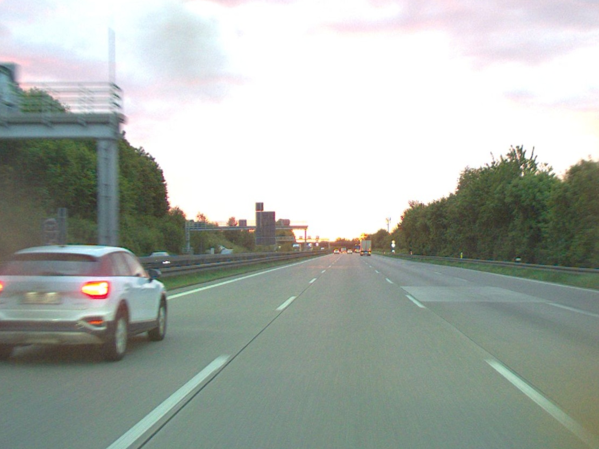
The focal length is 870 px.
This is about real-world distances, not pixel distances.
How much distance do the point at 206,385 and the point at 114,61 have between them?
22904 millimetres

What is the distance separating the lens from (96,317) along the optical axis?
10749mm

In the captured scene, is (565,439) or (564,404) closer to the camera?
(565,439)

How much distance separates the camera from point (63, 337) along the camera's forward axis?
31.2 ft

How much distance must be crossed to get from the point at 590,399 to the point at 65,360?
5620mm

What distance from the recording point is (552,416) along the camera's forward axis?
25.1 ft

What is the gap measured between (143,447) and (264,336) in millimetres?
8161

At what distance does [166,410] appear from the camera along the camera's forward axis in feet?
27.0

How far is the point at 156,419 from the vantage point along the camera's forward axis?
7.75 m

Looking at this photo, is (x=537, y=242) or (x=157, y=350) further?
(x=537, y=242)

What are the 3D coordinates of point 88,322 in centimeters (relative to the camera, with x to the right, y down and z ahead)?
(-246, 110, 1044)

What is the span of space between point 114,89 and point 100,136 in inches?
63.7

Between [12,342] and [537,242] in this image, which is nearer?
[12,342]

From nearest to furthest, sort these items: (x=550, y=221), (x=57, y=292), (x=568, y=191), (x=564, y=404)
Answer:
(x=564, y=404), (x=57, y=292), (x=568, y=191), (x=550, y=221)

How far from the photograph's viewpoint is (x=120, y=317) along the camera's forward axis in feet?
38.6

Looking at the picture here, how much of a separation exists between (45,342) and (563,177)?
55449 millimetres

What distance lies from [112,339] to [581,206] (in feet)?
157

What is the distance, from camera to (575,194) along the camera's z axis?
5564 centimetres

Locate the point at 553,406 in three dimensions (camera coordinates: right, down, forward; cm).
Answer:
(245, 168, 817)

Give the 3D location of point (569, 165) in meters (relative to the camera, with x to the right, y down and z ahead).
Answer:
(18.46, -3.89, 58.15)

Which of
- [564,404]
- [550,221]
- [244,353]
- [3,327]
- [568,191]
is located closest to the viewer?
[564,404]

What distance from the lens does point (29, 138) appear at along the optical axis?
3127 centimetres

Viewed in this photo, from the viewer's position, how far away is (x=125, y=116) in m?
31.3
